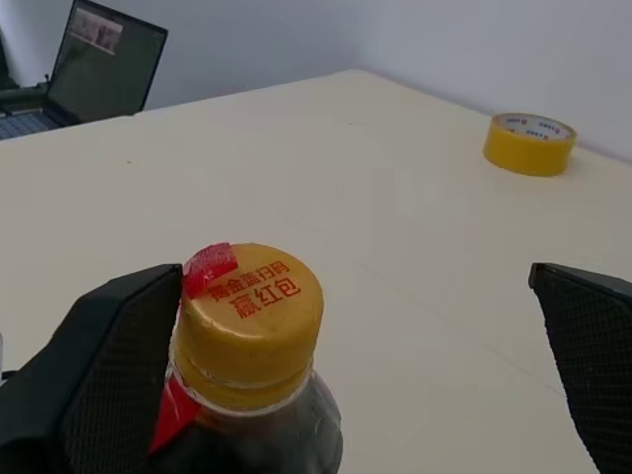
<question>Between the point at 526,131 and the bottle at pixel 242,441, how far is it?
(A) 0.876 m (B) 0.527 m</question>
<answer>(B)</answer>
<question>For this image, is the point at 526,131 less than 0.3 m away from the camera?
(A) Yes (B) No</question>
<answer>(B)</answer>
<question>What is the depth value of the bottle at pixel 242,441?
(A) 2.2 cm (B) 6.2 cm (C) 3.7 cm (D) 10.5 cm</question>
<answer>(D)</answer>
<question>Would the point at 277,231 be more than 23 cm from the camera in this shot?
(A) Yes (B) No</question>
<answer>(A)</answer>
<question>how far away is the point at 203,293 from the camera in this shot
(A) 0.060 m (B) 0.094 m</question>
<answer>(B)</answer>
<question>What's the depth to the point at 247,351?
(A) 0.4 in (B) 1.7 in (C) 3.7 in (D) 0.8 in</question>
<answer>(C)</answer>
